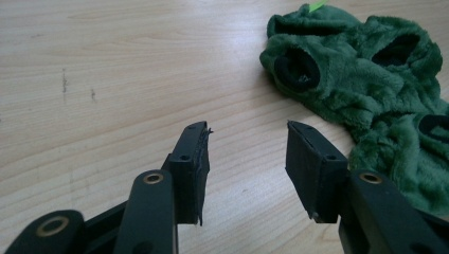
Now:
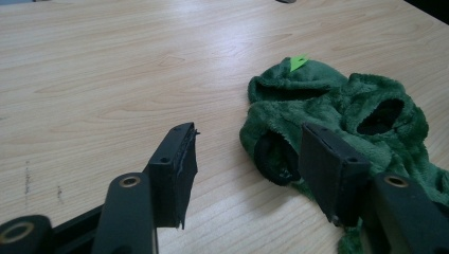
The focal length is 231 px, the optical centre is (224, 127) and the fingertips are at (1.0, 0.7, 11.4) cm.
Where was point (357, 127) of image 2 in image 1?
[372, 57]
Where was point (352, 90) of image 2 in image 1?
[368, 28]
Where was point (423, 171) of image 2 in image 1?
[434, 100]
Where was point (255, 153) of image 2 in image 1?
[276, 70]
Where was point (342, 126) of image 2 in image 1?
[357, 56]
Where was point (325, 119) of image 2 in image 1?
[341, 51]
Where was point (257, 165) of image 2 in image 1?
[278, 80]
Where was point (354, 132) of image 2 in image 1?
[369, 62]
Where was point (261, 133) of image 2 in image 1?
[281, 53]
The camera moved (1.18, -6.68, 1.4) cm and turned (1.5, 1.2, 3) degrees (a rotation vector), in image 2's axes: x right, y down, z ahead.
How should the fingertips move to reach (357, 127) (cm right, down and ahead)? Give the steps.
In image 1: (372, 57)
Lens distortion: small
Without the rotation = (372, 57) rotated by (-1.5, -1.2, -3) degrees = (361, 57)
Disparity in y = 57 - 127 = -70 px
Pixels from centre = 57 - 127 = -70 px
Depth = (focal length · move down - pixels from centre · move ahead) / disparity = (231 · (-6.68) - (-70) · 1.4) / (-70) = (-1543.08 - (-98)) / (-70) = -1445.08 / (-70) = 20.6 cm
Right of the camera = (x - centre x) · depth / focal length = (357 - 224) · 20.6 / 231 = 11.9 cm
Down from the camera = (y - centre y) · depth / focal length = (127 - 127) · 20.6 / 231 = 0.0 cm
From the fingertips = (right, down, depth) - fingertips = (11.9, 0.0, 20.6) - (1.0, 0.7, 11.4) = (10.9, -0.7, 9.2) cm
Between the fingers? no
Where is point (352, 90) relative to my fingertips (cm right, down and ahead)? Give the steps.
In image 1: (368, 28)
Lens distortion: small
Without the rotation = (368, 28) rotated by (-1.5, -1.2, -3) degrees = (355, 29)
Disparity in y = 29 - 90 = -61 px
Pixels from centre = 29 - 127 = -98 px
Depth = (focal length · move down - pixels from centre · move ahead) / disparity = (231 · (-6.68) - (-98) · 1.4) / (-61) = (-1543.08 - (-137.2)) / (-61) = -1405.88 / (-61) = 23.0 cm
Right of the camera = (x - centre x) · depth / focal length = (352 - 224) · 23.0 / 231 = 12.7 cm
Down from the camera = (y - centre y) · depth / focal length = (90 - 127) · 23.0 / 231 = -3.7 cm
From the fingertips = (right, down, depth) - fingertips = (12.7, -3.7, 23.0) - (1.0, 0.7, 11.4) = (11.7, -4.4, 11.6) cm
Between the fingers? no
